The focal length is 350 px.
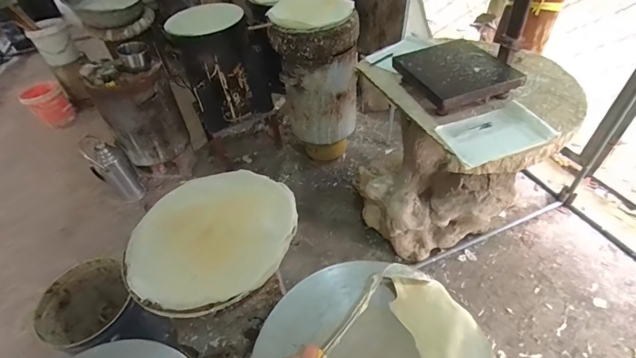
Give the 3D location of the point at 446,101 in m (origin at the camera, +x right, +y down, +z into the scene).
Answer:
(0.408, -0.245, 1.101)

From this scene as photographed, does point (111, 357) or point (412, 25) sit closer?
point (111, 357)

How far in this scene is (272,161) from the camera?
226.1 centimetres

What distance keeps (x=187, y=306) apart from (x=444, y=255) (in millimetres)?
1280

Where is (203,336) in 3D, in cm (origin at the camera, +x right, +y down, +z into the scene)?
(-47.8, 65.7, 145.4)

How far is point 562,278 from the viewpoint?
151.3cm

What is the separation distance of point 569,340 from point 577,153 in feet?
4.352

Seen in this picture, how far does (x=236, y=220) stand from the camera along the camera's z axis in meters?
0.809

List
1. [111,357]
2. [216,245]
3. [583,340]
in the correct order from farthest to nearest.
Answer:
[583,340], [216,245], [111,357]

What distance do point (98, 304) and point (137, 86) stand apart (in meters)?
1.007

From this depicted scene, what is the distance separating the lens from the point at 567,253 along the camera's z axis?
5.249 feet

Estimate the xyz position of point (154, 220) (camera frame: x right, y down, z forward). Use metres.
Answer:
(-0.398, 0.101, 0.849)

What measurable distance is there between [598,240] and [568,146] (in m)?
0.846

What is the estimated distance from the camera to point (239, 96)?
6.654ft

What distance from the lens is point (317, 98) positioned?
1.746 metres

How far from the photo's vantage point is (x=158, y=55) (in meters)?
2.547

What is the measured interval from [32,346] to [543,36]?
2968 mm

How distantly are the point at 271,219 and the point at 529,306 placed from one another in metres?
1.250

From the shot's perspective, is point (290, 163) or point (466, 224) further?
point (290, 163)

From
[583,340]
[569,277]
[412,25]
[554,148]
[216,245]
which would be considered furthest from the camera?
[412,25]

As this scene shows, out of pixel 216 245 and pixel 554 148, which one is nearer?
pixel 216 245

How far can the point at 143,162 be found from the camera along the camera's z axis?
1.994m

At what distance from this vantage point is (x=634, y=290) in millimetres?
1455
